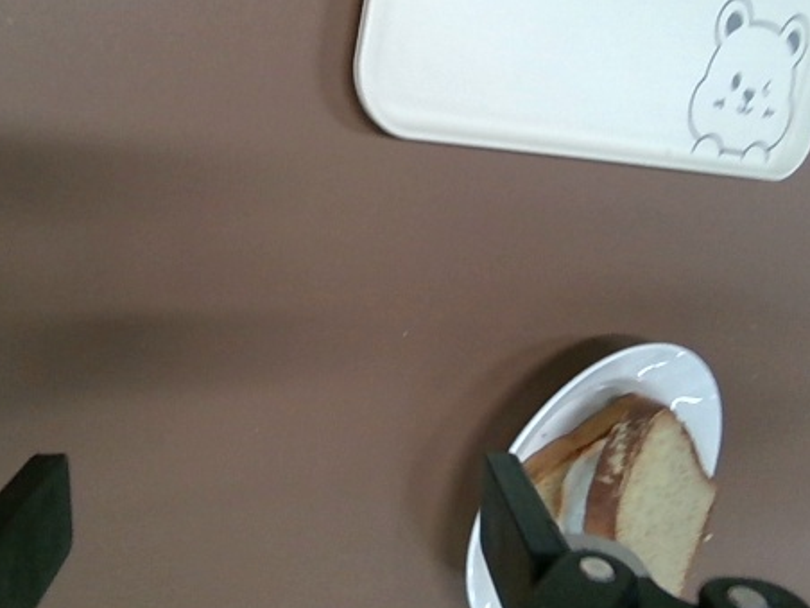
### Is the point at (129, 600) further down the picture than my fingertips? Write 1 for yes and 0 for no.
1

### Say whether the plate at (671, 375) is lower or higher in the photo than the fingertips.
higher

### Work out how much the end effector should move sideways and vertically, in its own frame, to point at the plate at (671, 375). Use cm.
right 23.6 cm; down 7.2 cm

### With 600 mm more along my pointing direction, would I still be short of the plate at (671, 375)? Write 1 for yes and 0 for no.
0

